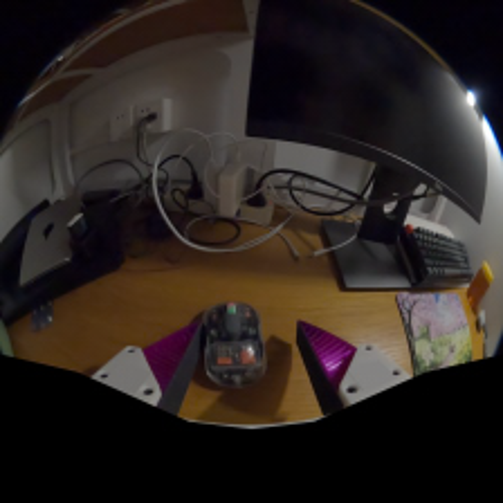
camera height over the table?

199 millimeters

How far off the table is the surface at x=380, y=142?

205 millimeters

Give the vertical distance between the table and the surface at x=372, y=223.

55 millimeters

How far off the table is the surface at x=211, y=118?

193 millimeters

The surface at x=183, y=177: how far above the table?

49 millimeters

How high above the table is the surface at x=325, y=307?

0 millimeters

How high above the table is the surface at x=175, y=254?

0 millimeters

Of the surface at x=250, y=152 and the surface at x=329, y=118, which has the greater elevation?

the surface at x=329, y=118

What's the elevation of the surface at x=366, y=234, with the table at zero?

27 millimeters

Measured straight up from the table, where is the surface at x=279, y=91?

232 millimeters

